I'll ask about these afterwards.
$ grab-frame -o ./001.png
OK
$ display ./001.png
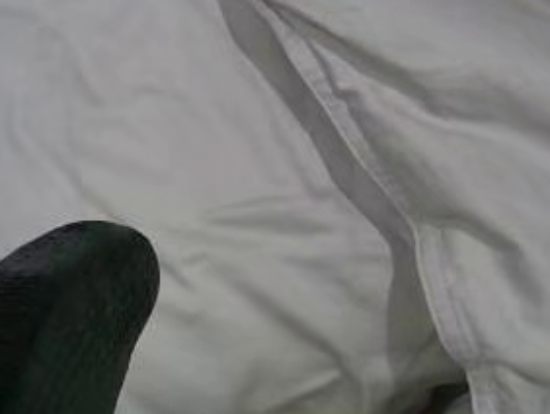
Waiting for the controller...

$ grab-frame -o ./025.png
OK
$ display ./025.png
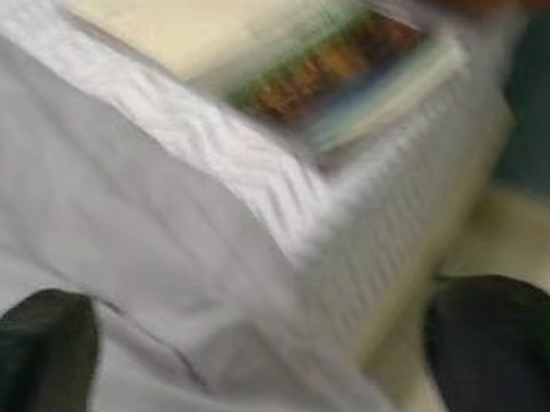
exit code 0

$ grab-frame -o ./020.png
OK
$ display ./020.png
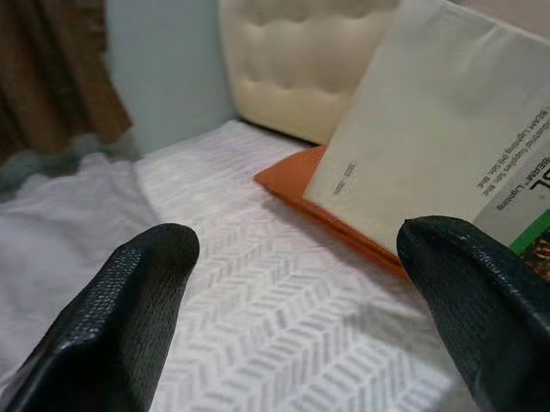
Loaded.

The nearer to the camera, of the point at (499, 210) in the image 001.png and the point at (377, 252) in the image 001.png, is the point at (499, 210) in the image 001.png.
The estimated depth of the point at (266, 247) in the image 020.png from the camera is 23.6 in.
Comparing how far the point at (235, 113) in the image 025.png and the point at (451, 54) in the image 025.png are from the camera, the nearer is the point at (235, 113) in the image 025.png.
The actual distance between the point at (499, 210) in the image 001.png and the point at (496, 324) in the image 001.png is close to 1.7 in.
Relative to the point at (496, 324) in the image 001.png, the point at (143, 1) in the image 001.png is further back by 2.7 in.
